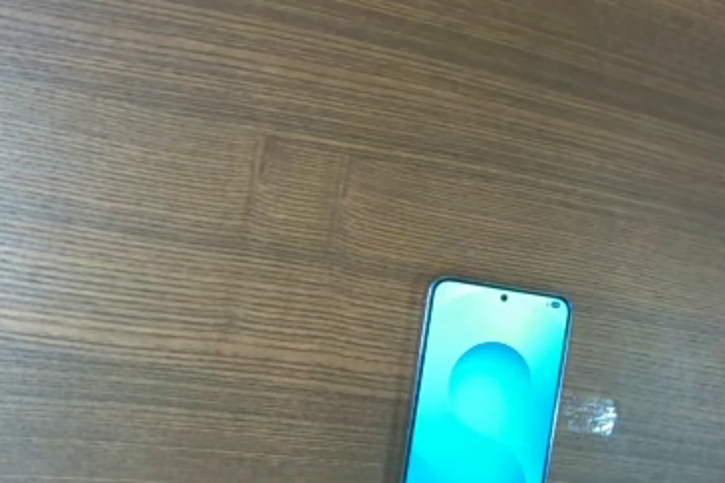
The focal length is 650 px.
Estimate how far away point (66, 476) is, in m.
0.26
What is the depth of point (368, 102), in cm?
28.2
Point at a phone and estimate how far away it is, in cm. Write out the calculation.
Location: (497, 328)
Edges: (410, 434), (549, 455)
Size in the image = sqrt((549 - 410)**2 + (455 - 434)**2) = 141 px
True size ~ 6.8 cm
Distance = focal length * true size / size in the image = 650 * 6.8 / 141 = 31.3 cm
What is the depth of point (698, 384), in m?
0.34
